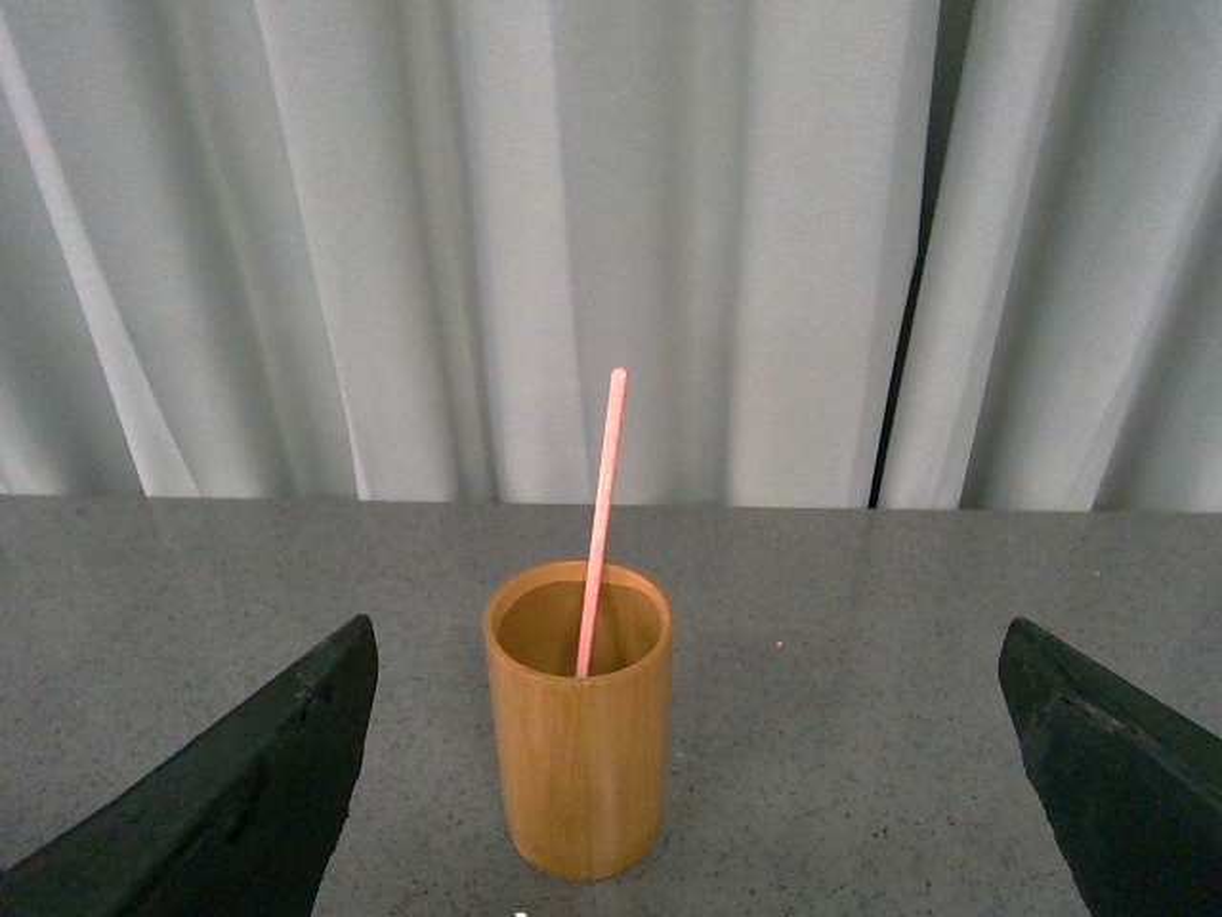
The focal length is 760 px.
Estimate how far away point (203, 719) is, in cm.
45.0
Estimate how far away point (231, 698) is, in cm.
46.5
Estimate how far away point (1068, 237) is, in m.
0.543
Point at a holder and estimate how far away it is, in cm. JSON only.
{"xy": [579, 767], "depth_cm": 31.5}
